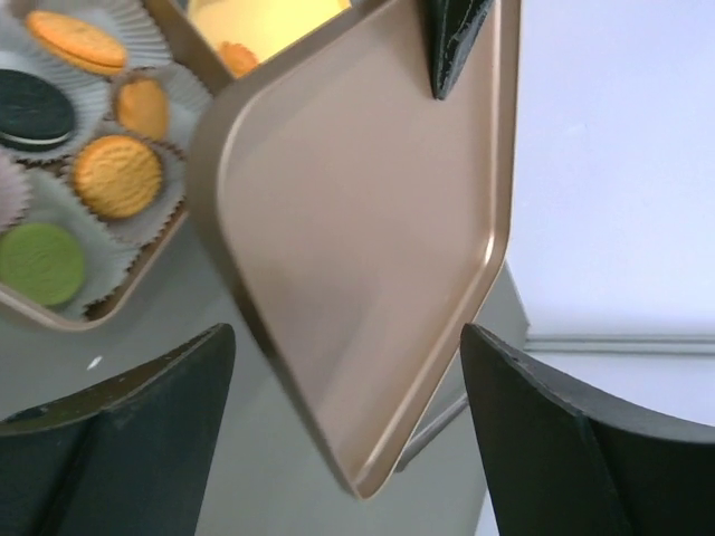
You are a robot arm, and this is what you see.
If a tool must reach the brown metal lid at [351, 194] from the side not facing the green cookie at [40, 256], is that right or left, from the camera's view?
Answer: right
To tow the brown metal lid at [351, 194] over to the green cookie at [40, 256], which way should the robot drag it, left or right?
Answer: left
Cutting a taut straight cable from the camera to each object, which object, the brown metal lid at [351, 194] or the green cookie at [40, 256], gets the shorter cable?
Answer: the brown metal lid
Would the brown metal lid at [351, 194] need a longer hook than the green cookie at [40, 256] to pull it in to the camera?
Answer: no
